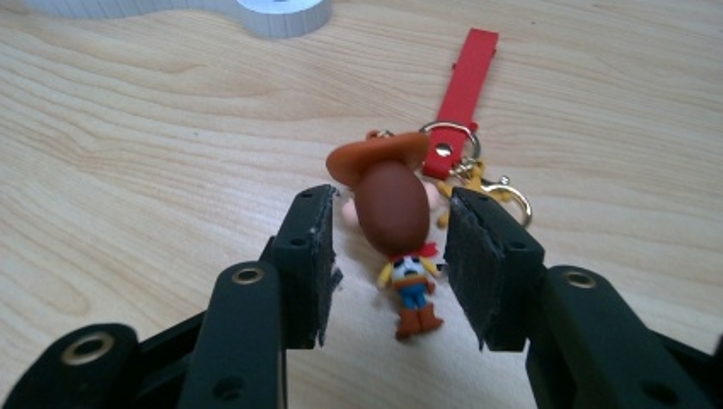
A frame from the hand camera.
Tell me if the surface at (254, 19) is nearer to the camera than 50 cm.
yes
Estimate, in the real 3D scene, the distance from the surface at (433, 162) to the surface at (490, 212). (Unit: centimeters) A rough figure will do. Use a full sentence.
The direct distance between the surface at (433, 162) and the surface at (490, 212) works out to 7 cm.
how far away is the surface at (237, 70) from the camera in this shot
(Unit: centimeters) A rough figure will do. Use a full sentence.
The depth of the surface at (237, 70) is 20 cm.
